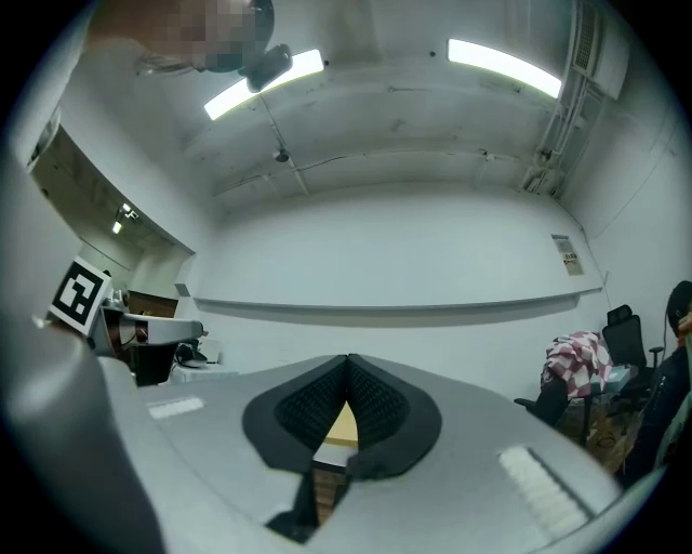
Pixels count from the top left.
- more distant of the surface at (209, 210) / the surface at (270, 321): the surface at (209, 210)
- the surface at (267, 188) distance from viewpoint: 207 cm
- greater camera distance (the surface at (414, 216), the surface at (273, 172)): the surface at (273, 172)
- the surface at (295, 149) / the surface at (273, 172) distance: 41 cm
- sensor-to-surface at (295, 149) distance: 173 cm
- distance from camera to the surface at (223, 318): 169 cm
